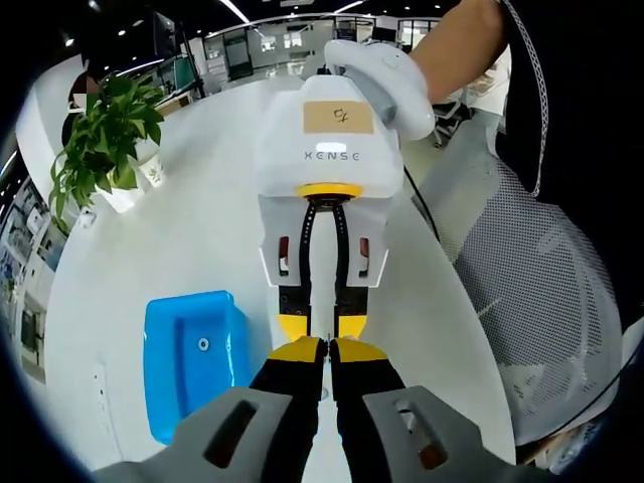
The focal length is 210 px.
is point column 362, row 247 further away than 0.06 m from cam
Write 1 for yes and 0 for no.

1

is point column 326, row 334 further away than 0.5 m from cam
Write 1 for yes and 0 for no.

0

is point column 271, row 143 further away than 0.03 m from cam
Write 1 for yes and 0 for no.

1

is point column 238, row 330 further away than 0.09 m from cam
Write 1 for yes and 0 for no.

1

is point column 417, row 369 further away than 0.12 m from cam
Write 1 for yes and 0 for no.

1

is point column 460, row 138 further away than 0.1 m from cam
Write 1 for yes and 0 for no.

1

